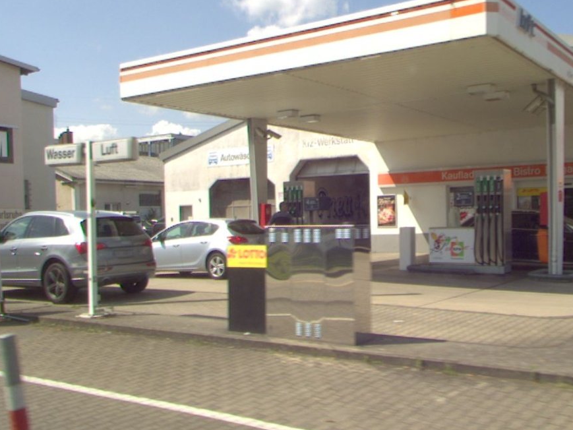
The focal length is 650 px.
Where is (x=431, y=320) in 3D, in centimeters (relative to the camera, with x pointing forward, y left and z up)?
(906, -208, -145)

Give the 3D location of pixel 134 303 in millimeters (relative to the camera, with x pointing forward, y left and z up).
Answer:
(11720, 2642, -1513)

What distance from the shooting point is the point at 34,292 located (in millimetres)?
14306

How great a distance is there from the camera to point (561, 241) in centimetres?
1396

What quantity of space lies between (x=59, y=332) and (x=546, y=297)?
8.07m

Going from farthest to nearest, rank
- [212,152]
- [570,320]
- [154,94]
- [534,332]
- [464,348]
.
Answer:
[212,152] → [154,94] → [570,320] → [534,332] → [464,348]

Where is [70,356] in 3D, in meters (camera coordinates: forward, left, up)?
(7.24, 2.32, -1.48)

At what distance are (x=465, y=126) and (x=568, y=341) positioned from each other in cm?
1542

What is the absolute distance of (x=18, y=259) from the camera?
12906 mm

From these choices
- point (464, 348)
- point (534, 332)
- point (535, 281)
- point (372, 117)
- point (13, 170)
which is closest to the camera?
point (464, 348)

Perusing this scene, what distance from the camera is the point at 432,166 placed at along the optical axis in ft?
78.3

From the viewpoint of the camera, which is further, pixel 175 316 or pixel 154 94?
pixel 154 94

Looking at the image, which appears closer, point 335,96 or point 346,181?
point 335,96

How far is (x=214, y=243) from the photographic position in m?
16.1

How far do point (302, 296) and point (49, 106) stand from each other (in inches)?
1168

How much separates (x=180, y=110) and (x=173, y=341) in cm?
1057

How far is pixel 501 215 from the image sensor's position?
48.0 ft

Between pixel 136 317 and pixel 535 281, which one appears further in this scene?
pixel 535 281

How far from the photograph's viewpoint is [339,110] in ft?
57.9

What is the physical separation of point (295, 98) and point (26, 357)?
10132 mm

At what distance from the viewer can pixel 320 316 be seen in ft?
32.6

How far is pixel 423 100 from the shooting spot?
16.2 m

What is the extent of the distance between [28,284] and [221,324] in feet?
19.8
